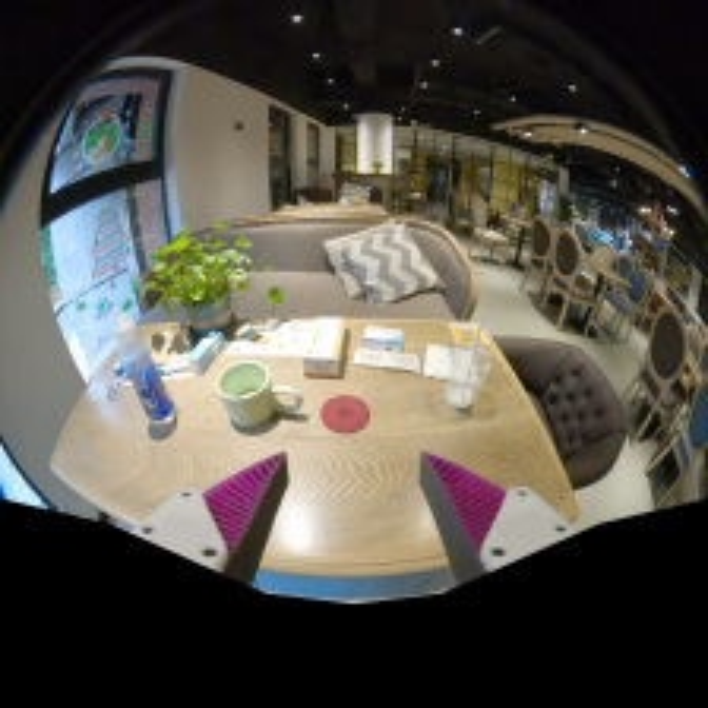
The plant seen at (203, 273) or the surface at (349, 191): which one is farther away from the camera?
surface at (349, 191)

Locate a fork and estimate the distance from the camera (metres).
fork not visible

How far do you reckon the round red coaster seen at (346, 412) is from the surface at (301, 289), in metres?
1.05

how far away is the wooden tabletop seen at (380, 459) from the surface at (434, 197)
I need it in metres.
6.41

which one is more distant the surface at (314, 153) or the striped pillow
surface at (314, 153)

